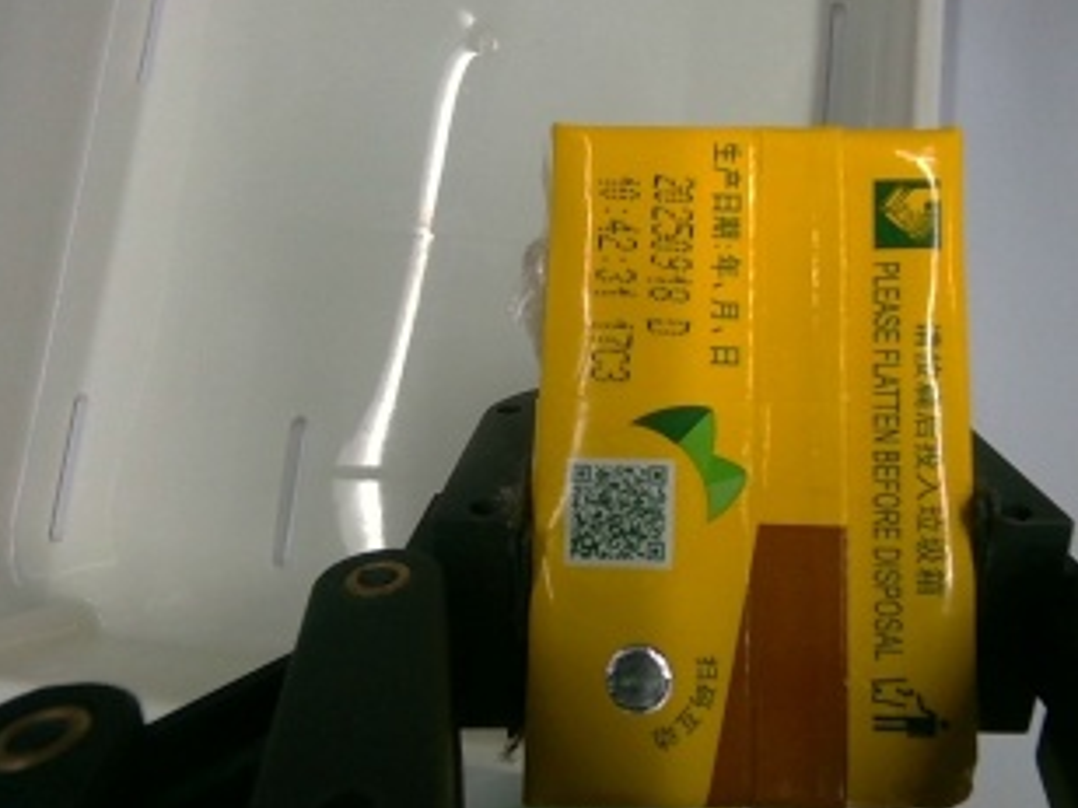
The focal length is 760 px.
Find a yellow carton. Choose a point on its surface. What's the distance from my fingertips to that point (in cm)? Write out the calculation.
Where the fingertips would meet: at (712, 453), depth: about 11.4 cm
Yellow carton: at (754, 620), depth: about 7.2 cm
Forward = object depth - fingertip depth = 7.2 - 11.4 = -4.2 cm
Right of the fingertips: about 0.0 cm
Down from the fingertips: about 1.3 cm
Straight-line distance = sqrt(forward^2 + right^2 + down^2) = sqrt((-4.2)^2 + 0.0^2 + 1.3^2) = 4.4 cm
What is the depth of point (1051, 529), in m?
0.073
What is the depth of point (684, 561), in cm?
7.3
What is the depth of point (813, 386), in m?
0.075
